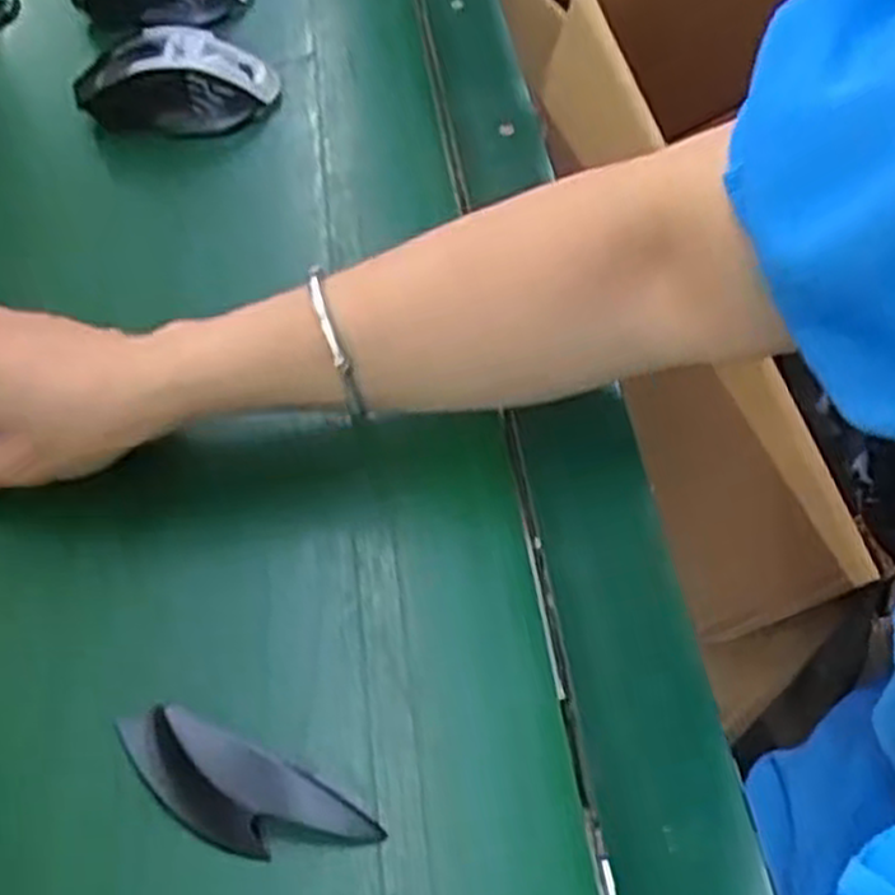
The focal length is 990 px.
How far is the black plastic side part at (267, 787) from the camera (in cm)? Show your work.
Opposite edges: (123, 719), (376, 845)
Actual span ≈ 9.7 cm
Span in the image = √((376 − 123)² + (845 − 719)²) = 283 px
Depth = focal length × actual span / span in the image = 990 × 9.7 / 283 = 33.9 cm
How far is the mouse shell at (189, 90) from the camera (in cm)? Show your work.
Opposite edges: (76, 81), (280, 97)
Actual span ≈ 12.2 cm
Span in the image = √((280 − 76)² + (97 − 81)²) = 205 px
Depth = focal length × actual span / span in the image = 990 × 12.2 / 205 = 58.9 cm
